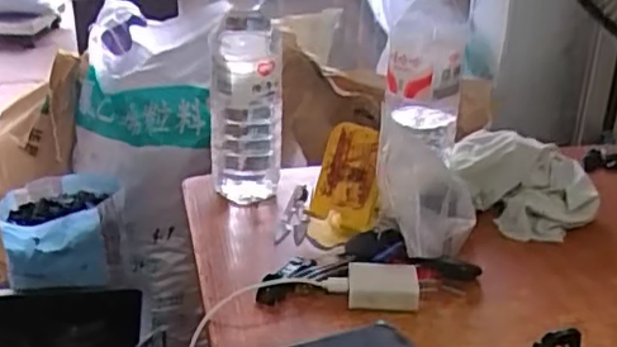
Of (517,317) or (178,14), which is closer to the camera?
(517,317)

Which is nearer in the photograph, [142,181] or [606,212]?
[606,212]

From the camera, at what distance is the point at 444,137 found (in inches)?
29.10

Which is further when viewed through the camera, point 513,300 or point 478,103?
point 478,103

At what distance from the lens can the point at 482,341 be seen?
56.1 cm

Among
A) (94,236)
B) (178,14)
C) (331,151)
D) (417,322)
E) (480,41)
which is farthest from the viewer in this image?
(480,41)

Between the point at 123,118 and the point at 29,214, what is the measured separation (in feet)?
0.781

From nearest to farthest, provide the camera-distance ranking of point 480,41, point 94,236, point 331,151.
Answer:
point 331,151, point 94,236, point 480,41

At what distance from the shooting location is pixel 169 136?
126.3 centimetres

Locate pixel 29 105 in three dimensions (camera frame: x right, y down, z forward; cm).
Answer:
(-51.7, -12.7, 135.6)

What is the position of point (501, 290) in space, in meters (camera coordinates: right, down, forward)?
(0.157, 0.097, 0.635)

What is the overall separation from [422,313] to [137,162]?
77.5 centimetres

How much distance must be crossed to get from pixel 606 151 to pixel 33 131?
97.4 cm

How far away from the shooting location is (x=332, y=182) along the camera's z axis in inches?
26.91

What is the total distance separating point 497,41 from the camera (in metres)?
2.043

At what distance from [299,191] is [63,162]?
0.741m

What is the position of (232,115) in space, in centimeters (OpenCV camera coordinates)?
(-7.1, -5.4, 69.8)

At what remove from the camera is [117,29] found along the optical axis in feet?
4.594

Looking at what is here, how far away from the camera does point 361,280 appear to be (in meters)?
0.594

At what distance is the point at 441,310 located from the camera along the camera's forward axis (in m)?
0.588

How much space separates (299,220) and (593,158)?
1.137 feet

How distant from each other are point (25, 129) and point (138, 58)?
25.0cm

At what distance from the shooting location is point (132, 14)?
1.411m
